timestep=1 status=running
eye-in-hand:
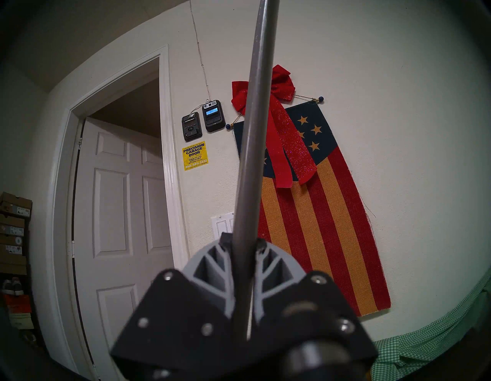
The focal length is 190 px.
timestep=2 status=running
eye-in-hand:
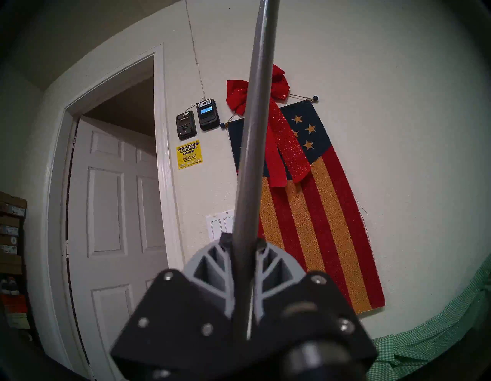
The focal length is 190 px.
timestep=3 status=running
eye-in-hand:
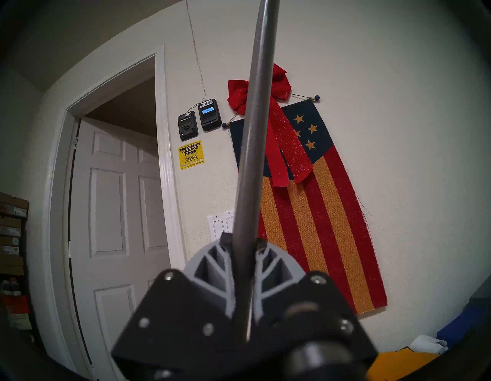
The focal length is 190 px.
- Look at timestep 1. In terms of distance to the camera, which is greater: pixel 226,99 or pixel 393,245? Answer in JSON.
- {"value": "pixel 226,99"}
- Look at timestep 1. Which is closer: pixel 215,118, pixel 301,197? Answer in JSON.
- {"value": "pixel 301,197"}
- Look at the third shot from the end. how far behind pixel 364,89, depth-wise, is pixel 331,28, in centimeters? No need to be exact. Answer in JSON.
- {"value_cm": 4}
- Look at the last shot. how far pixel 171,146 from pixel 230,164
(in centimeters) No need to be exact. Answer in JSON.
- {"value_cm": 8}
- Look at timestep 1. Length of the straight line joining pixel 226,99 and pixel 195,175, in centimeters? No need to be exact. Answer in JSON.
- {"value_cm": 10}
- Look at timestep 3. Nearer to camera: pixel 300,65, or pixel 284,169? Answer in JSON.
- {"value": "pixel 284,169"}
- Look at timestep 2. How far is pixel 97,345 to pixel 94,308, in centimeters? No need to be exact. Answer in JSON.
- {"value_cm": 4}
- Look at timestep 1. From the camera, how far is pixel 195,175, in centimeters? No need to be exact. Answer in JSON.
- {"value_cm": 20}
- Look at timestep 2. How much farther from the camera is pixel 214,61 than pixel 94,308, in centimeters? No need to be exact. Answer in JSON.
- {"value_cm": 7}
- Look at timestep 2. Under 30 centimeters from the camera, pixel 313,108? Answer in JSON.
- {"value": true}
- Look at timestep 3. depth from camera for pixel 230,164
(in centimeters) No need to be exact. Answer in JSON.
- {"value_cm": 19}
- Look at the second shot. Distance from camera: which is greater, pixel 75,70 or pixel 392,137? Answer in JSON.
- {"value": "pixel 75,70"}
